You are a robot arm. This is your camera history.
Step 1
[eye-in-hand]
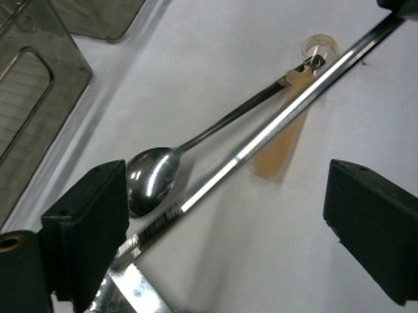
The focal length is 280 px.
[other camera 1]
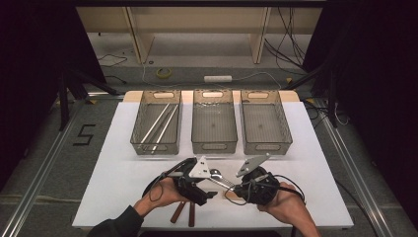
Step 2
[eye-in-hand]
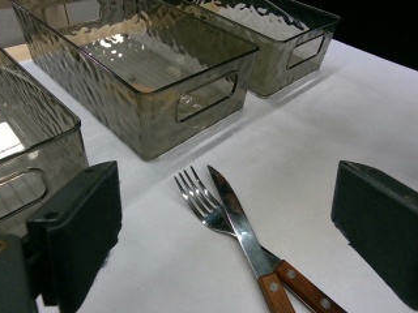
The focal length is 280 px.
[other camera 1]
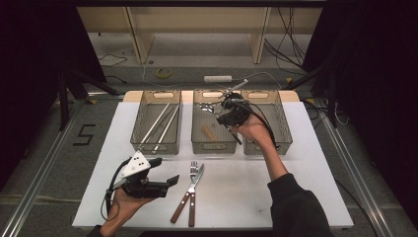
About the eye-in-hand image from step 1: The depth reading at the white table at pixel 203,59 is 22.7 cm.
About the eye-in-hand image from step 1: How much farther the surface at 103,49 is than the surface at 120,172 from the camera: 15.3 cm.
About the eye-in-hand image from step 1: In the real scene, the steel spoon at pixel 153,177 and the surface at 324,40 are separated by 16.0 cm, point to point.
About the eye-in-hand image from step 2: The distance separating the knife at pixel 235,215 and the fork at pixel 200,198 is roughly 3.4 cm.
